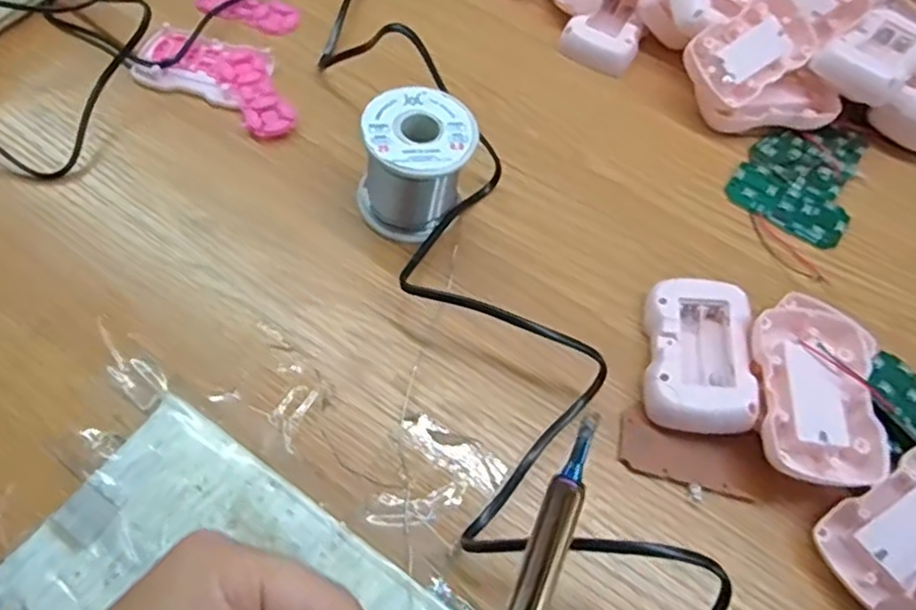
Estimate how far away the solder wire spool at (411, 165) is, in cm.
40.2
